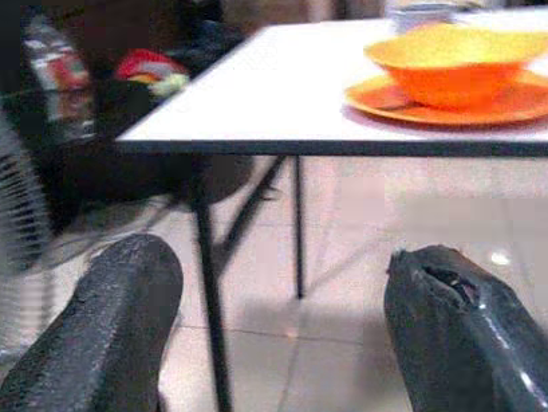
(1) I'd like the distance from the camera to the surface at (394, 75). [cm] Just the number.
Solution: 56.8
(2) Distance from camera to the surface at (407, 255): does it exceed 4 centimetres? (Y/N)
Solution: Y
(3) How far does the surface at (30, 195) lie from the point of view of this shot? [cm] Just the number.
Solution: 51.5
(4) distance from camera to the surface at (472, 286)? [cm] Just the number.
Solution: 7.7
